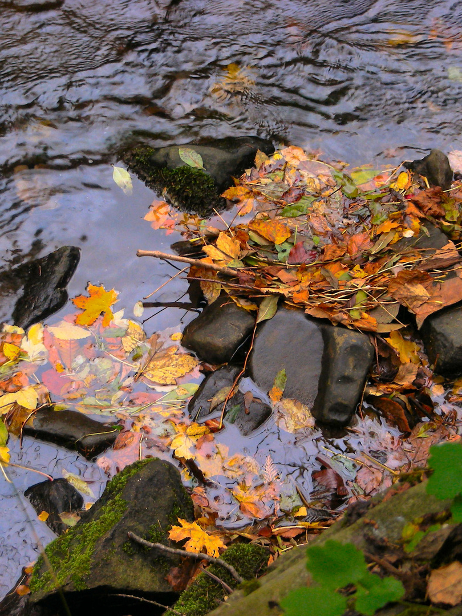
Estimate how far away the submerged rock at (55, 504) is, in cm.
276.2
